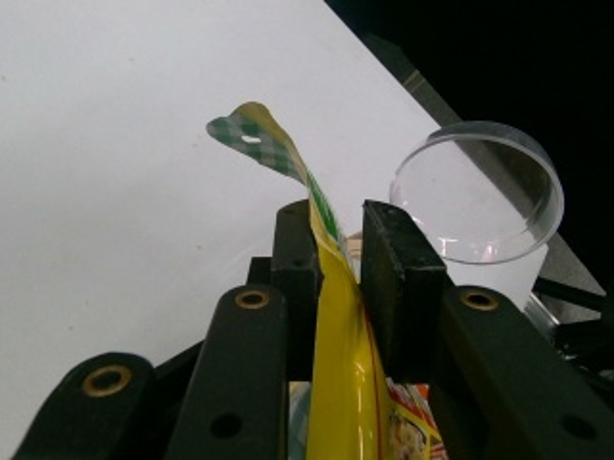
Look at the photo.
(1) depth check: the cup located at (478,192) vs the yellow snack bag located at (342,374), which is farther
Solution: Seen from the camera, of the cup located at (478,192) and the yellow snack bag located at (342,374) the further one is the cup.
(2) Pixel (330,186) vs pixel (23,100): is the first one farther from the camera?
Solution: Yep
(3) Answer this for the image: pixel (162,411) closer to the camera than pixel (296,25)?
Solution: Yep
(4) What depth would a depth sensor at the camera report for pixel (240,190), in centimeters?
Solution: The picture puts pixel (240,190) at a depth of 31.6 centimeters.
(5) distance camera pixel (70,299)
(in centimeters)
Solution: By my estimate, pixel (70,299) is 24.0 centimeters from the camera.
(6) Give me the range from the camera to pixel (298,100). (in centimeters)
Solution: The estimated depth of pixel (298,100) from the camera is 37.1 centimeters.
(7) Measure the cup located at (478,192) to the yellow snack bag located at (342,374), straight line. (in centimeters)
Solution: The distance from the cup located at (478,192) to the yellow snack bag located at (342,374) is 16.6 centimeters.
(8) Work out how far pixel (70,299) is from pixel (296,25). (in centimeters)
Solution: In the real scene, pixel (70,299) and pixel (296,25) are separated by 31.5 centimeters, point to point.
